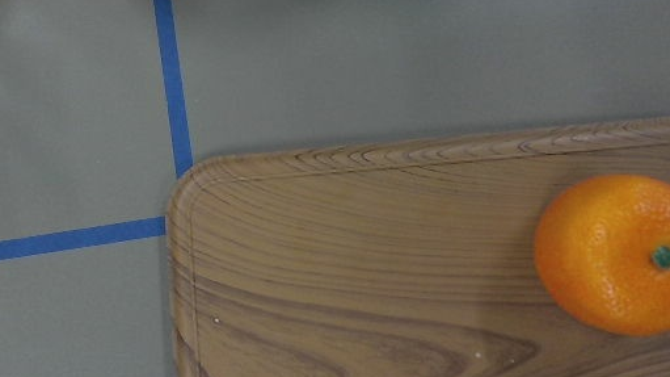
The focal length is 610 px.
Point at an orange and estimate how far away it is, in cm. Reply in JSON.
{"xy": [602, 238], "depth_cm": 27.1}
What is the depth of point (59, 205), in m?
0.330
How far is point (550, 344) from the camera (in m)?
0.296
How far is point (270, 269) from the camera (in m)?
0.307
